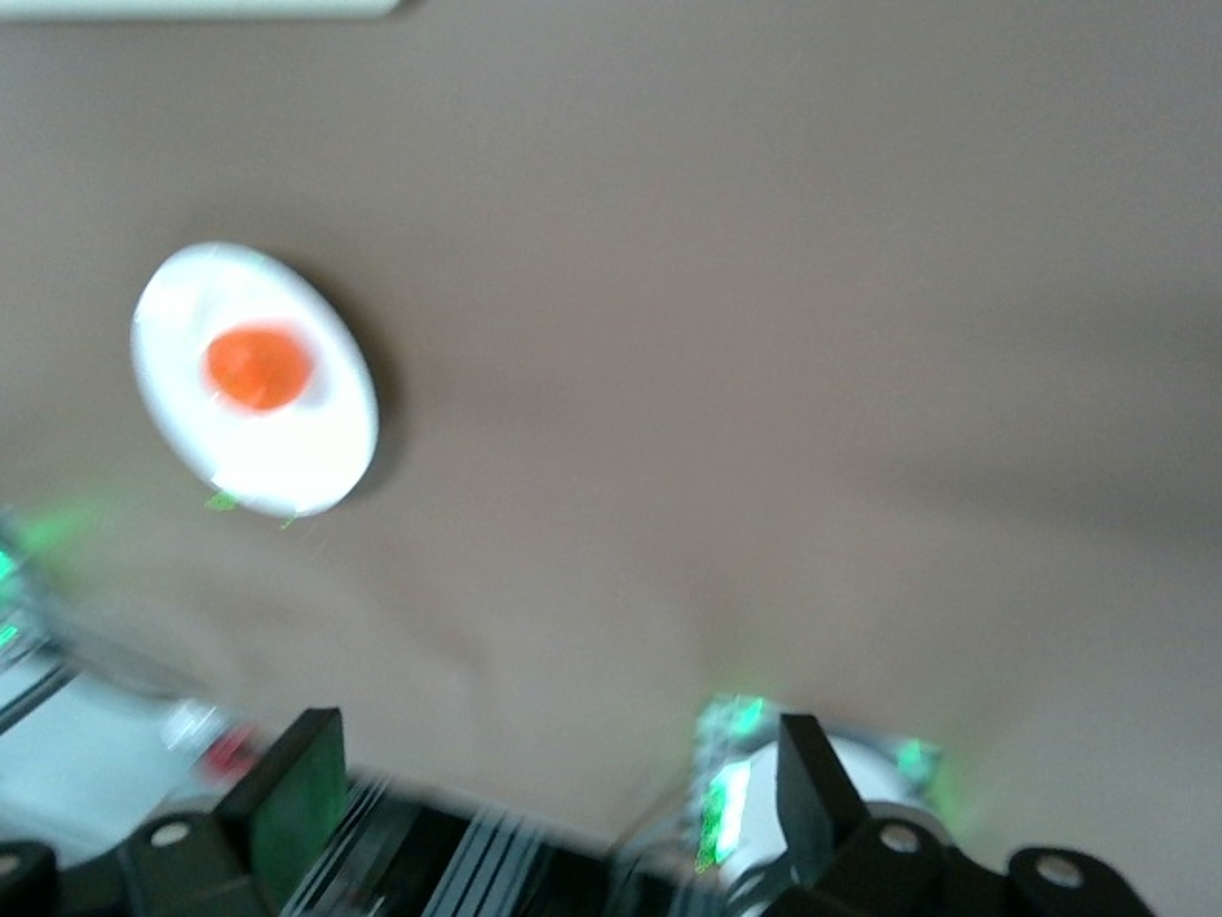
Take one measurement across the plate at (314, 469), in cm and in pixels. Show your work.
Real size ≈ 23.0 cm
Edges: (150, 277), (356, 482)
Size in the image = sqrt((356 - 150)^2 + (482 - 277)^2) = 291 px
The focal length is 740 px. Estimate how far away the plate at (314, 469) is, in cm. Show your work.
Depth = focal length * real size / size in the image = 740 * 23.0 / 291 = 58.5 cm
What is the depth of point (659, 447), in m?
0.546
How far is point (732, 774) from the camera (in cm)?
65.5
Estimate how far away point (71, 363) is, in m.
0.707
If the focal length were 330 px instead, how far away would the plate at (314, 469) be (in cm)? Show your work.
Depth = focal length * real size / size in the image = 330 * 23.0 / 291 = 26.1 cm
